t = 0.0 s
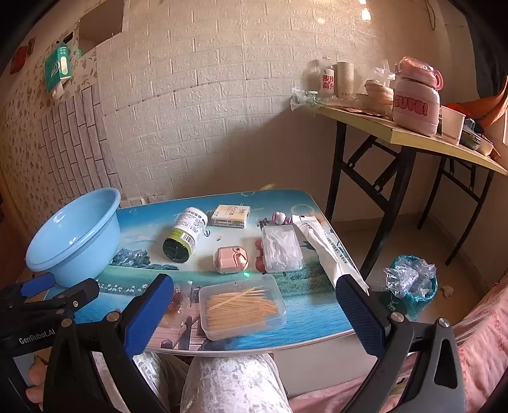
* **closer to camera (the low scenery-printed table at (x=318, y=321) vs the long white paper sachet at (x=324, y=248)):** The low scenery-printed table.
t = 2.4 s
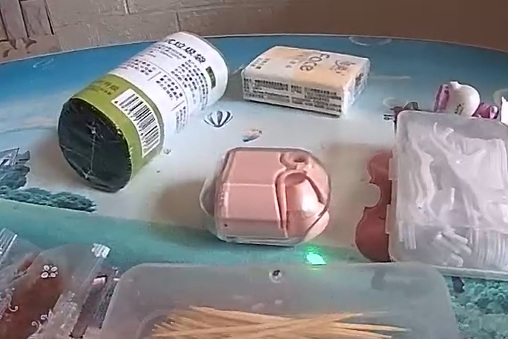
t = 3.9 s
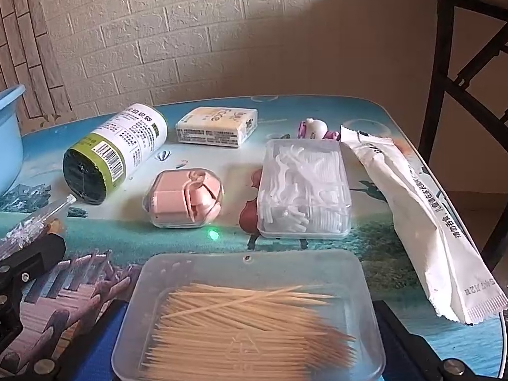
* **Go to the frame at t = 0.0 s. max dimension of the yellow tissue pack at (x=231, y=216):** 0.07 meters.
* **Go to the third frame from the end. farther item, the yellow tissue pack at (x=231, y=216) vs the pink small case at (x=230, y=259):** The yellow tissue pack.
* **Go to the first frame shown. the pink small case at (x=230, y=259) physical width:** 0.05 meters.
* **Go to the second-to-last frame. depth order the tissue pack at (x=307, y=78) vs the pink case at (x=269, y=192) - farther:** The tissue pack.
